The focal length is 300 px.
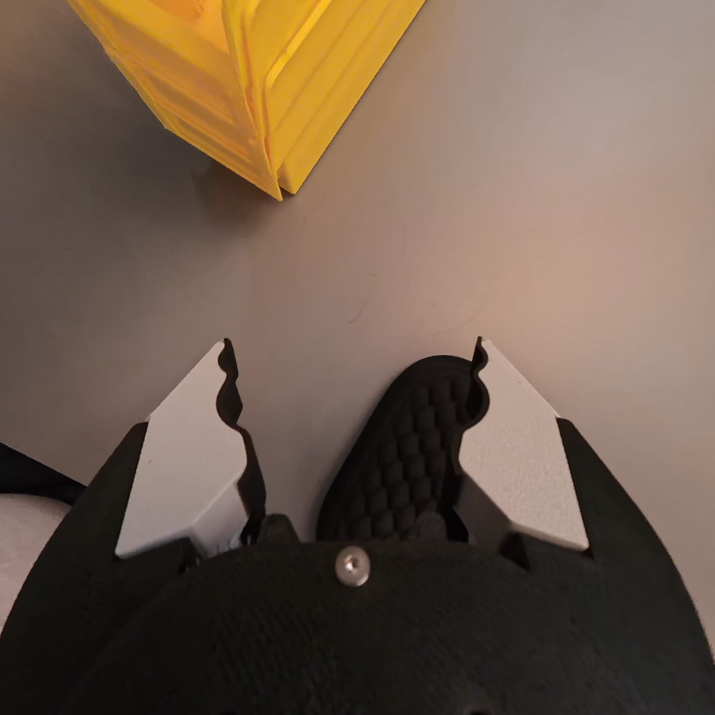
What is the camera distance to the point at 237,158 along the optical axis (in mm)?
177

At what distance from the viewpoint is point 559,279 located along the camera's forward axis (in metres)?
0.236

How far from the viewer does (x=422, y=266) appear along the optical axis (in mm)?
233

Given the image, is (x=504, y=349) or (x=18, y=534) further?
(x=18, y=534)

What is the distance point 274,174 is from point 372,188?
88mm

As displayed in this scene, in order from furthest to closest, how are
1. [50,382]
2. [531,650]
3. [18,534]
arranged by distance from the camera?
1. [18,534]
2. [50,382]
3. [531,650]

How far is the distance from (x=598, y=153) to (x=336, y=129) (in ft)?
0.687

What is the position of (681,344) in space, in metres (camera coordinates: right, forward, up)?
(0.255, 0.236, 0.010)

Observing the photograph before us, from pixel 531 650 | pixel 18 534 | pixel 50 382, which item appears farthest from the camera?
pixel 18 534

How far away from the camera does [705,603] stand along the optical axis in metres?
0.228

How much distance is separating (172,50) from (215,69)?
0.073ft

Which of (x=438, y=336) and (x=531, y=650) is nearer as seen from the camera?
(x=531, y=650)

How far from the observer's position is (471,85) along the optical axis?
0.785ft

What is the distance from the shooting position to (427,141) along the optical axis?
9.33 inches

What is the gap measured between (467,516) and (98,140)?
34.2 cm

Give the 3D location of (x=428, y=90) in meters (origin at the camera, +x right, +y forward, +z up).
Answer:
(0.057, 0.238, 0.212)

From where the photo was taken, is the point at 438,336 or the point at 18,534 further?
the point at 18,534

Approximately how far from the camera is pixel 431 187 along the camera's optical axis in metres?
0.236

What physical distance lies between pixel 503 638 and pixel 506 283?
236 mm

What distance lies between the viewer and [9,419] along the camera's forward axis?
22.1 centimetres

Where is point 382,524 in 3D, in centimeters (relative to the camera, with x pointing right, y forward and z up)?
(1.7, 20.6, -11.5)

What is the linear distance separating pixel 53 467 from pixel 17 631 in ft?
0.809

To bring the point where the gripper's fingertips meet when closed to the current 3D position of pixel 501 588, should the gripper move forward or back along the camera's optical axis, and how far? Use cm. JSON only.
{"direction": "back", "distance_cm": 10.6}

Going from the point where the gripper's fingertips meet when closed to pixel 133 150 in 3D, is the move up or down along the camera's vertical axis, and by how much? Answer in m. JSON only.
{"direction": "up", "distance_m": 0.146}

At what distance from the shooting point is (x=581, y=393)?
233 mm

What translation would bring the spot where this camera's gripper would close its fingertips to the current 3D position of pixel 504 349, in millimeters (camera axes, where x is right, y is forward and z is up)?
(115, 80, -7)

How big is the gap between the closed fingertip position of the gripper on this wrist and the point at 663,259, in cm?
26.7
